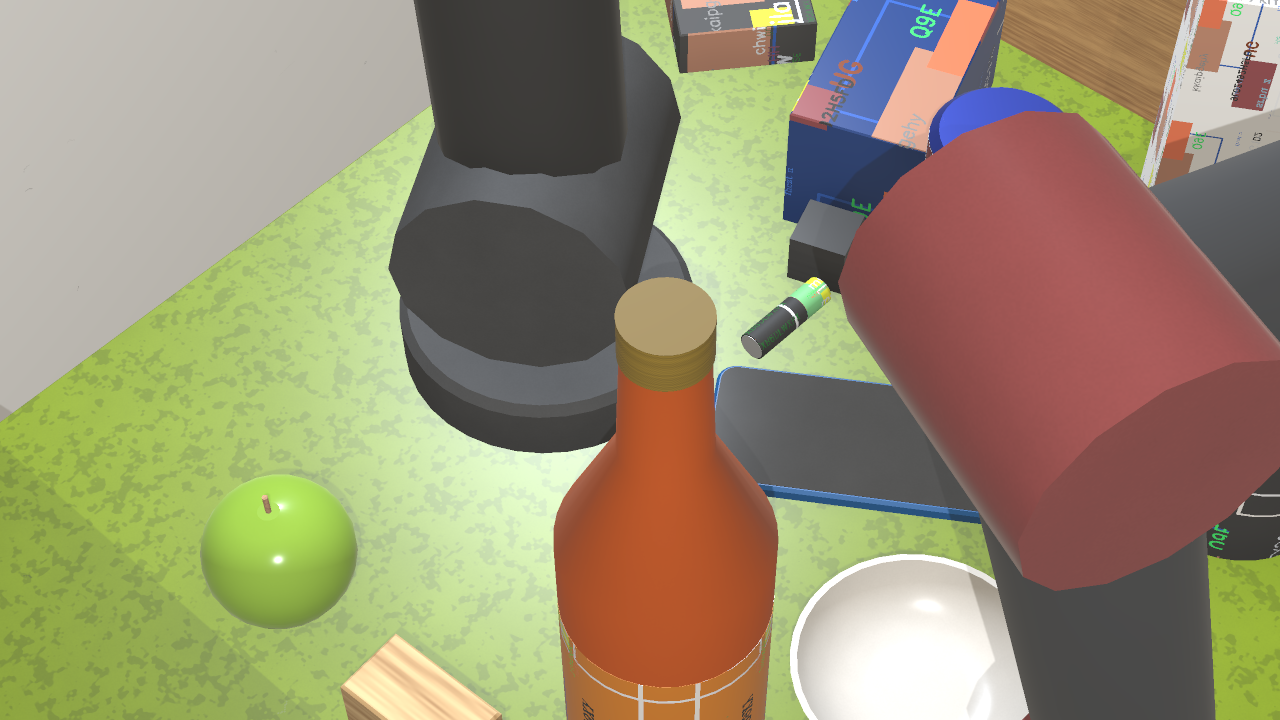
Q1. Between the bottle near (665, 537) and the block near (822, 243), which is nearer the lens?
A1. The bottle

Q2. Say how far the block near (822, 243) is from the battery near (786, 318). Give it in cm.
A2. 4 centimeters

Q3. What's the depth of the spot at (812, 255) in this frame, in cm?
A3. 98 centimeters

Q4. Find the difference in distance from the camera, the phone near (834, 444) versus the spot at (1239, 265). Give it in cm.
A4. 54 centimeters

